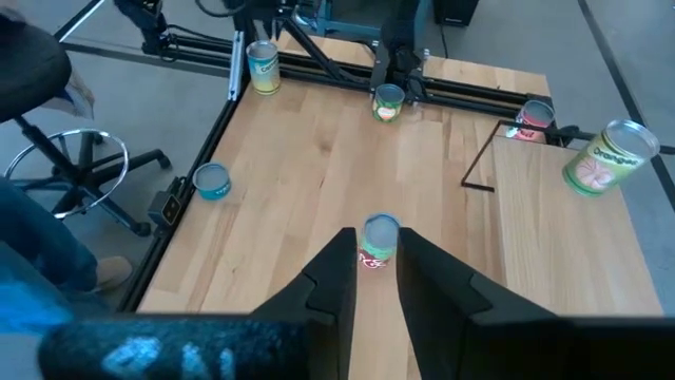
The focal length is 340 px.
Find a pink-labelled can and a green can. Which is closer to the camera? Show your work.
Pink-labelled can: pixel (378, 244), depth ≈ 52.7 cm
Green can: pixel (624, 146), depth ≈ 45.0 cm
Depths: 45.0 < 52.7
Closer: green can
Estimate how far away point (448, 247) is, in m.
0.618
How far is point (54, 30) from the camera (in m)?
2.211
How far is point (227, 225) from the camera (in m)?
0.617
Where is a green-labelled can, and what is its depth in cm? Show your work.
Pixel: (390, 95)
Edges: (383, 120), (392, 84)
Apparent size = √((392 - 383)² + (120 - 84)²) = 37 px
Real size ≈ 8.3 cm
Distance = focal length × real size / apparent size = 340 × 8.3 / 37 = 76.3 cm
